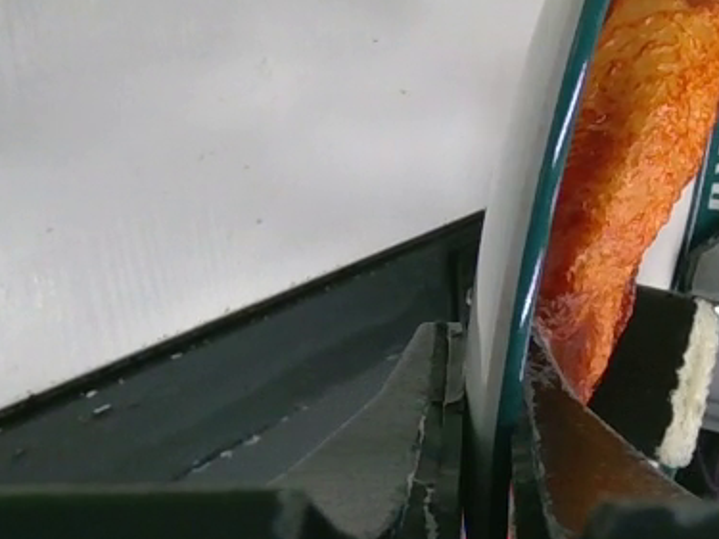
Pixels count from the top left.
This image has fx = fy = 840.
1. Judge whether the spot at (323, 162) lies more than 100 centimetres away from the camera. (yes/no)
No.
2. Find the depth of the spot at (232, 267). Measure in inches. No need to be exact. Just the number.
17
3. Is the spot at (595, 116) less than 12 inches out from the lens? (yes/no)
Yes.
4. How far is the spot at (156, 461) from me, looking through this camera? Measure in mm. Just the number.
407
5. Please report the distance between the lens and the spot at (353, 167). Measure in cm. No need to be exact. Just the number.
48
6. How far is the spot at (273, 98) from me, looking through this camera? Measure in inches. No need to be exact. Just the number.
17
